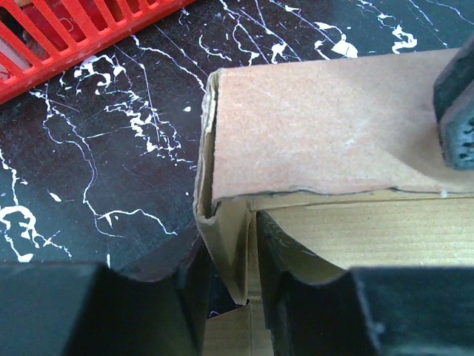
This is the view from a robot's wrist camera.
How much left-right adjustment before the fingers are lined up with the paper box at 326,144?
Right: 2.3 cm

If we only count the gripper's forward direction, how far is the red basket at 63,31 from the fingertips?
12.4 cm

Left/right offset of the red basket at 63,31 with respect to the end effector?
Left: 12.0 cm

